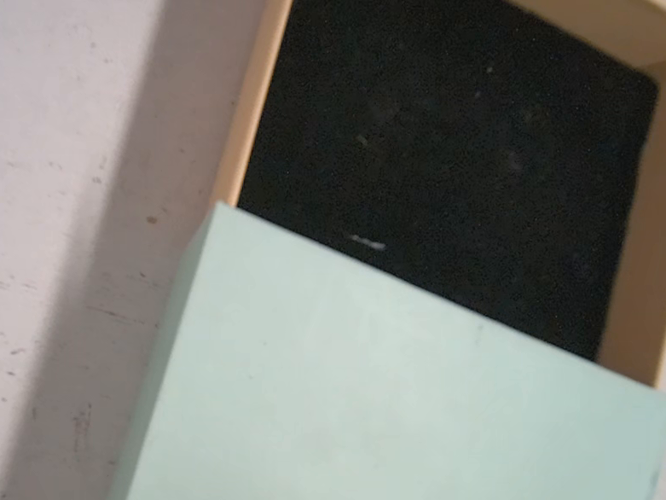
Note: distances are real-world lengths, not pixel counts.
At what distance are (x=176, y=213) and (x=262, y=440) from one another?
0.050m

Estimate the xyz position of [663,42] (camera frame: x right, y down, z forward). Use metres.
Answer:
(0.068, -0.041, 0.163)

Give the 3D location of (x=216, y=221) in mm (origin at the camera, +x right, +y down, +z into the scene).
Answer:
(-19, -4, 91)

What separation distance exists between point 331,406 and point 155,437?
0.029 meters

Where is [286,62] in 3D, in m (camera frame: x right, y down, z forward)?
(-0.011, -0.036, 0.129)

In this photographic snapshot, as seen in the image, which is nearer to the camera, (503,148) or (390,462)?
(390,462)

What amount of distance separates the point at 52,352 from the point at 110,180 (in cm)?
3.5

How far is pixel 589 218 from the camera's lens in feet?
0.520

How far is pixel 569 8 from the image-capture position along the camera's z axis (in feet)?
0.505

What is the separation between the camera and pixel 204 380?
8.6 centimetres

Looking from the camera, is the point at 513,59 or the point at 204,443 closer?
the point at 204,443

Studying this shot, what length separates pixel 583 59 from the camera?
6.38 inches

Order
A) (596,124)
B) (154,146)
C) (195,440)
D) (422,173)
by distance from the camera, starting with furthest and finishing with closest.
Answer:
(596,124)
(422,173)
(154,146)
(195,440)

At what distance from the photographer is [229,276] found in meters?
0.090

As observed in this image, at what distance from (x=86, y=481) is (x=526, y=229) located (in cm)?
11.0

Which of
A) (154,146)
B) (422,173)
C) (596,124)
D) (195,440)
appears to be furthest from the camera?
(596,124)

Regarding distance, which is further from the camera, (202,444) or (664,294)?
(664,294)

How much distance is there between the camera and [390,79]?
13.7 cm

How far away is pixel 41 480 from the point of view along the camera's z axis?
0.097m

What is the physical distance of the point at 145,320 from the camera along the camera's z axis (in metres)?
0.111

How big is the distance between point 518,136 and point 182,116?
0.247 ft

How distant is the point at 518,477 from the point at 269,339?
50 millimetres

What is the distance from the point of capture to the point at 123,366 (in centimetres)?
10.7
